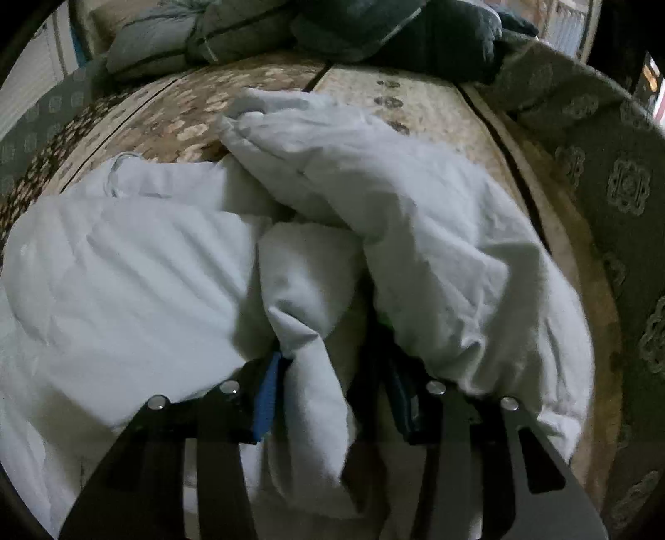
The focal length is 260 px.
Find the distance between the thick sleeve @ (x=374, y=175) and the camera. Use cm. 10.6 centimeters
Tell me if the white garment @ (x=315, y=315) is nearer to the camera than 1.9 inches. no
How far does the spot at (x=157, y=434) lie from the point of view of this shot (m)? 0.049 meters
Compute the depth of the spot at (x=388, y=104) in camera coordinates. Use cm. 33.1 centimeters
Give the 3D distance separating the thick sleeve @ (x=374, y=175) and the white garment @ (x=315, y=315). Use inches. 2.6 inches
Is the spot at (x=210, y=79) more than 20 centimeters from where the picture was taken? yes
